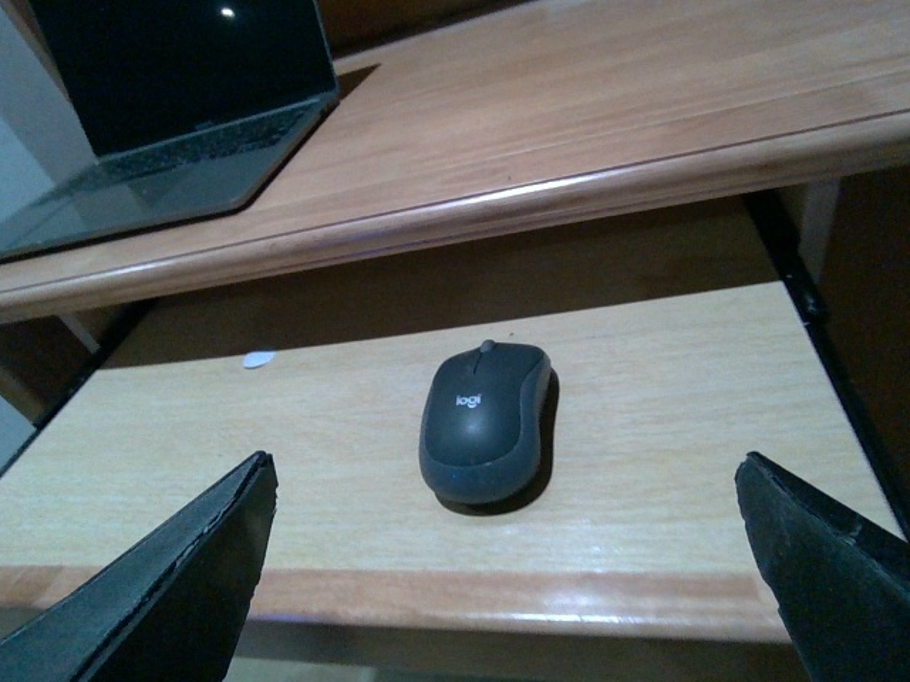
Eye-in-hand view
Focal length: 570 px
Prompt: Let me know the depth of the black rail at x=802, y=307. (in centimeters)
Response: Looks like 28 centimeters.

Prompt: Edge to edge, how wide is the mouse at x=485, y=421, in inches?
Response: It's about 2 inches across.

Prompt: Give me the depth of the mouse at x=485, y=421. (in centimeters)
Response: Close to 24 centimeters.

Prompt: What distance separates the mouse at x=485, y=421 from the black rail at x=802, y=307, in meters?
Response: 0.17 meters or so.

